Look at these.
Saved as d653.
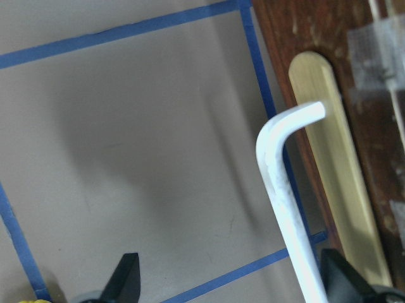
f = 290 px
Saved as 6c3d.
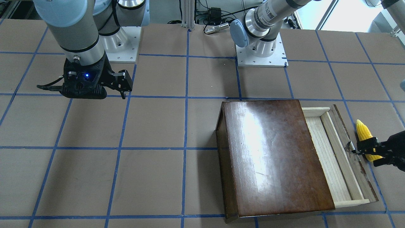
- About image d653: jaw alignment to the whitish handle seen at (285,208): 2.1 centimeters to the right; 3.9 centimeters up.
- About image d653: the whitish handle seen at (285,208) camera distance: 12.1 centimeters.
